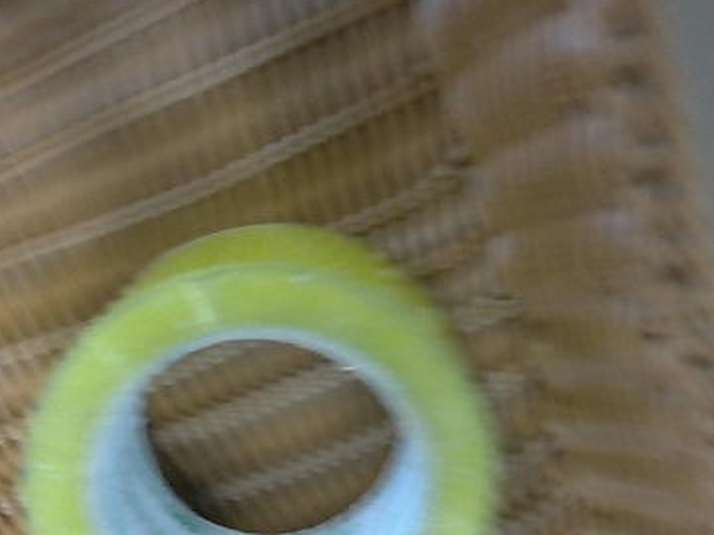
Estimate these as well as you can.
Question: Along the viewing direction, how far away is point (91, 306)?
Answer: About 25.7 centimetres

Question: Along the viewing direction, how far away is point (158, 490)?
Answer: About 26.2 centimetres

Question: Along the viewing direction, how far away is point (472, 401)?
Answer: About 21.3 centimetres

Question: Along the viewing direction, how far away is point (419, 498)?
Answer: About 22.3 centimetres

